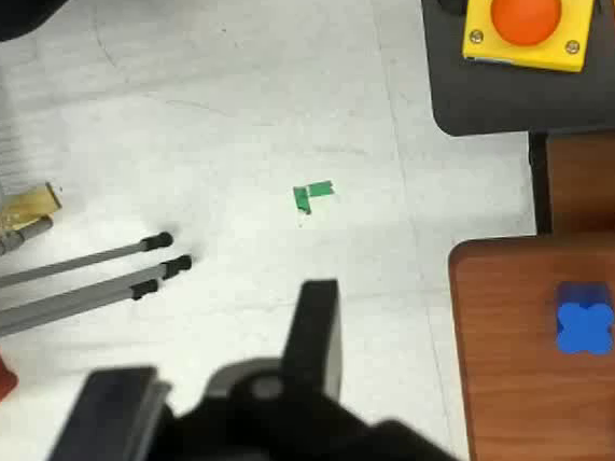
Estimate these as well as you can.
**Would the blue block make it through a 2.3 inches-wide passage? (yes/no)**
Yes.

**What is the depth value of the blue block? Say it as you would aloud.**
Twenty-one inches.

